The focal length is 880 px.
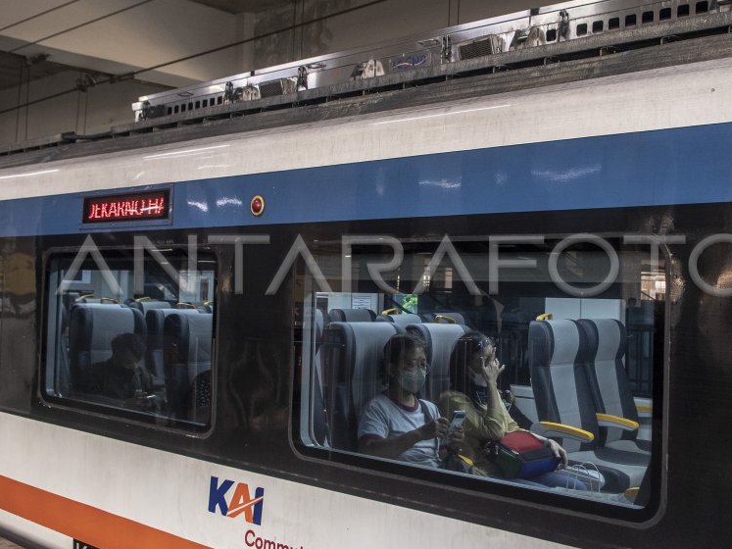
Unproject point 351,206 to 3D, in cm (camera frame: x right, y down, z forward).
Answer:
(-5, -25, 328)

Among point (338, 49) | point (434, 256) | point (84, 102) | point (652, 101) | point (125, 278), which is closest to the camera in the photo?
point (652, 101)

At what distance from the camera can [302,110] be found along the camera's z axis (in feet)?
12.3

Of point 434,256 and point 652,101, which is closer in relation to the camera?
point 652,101

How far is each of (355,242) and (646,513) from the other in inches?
55.3

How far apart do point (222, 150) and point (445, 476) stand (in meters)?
1.82

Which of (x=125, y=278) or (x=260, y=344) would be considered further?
(x=125, y=278)

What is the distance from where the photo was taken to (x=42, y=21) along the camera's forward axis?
1058 centimetres

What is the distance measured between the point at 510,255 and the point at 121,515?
2587 mm

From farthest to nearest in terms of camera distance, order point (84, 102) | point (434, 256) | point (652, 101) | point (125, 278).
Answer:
point (84, 102), point (125, 278), point (434, 256), point (652, 101)

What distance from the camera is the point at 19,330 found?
5.22 m

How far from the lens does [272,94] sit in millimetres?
4228

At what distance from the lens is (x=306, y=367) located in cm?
346

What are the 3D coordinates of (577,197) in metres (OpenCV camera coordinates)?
(0.63, -0.23, 2.61)

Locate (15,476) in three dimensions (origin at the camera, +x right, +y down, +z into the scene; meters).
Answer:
(-2.02, 1.16, 5.20)

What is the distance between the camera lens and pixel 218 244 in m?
3.88

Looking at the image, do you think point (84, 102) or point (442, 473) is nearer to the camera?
point (442, 473)

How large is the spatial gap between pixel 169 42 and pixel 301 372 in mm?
8989

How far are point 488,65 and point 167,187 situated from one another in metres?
1.77

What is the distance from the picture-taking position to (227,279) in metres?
3.83

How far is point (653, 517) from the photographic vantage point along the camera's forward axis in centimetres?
237

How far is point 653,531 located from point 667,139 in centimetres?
108

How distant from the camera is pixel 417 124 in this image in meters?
3.12
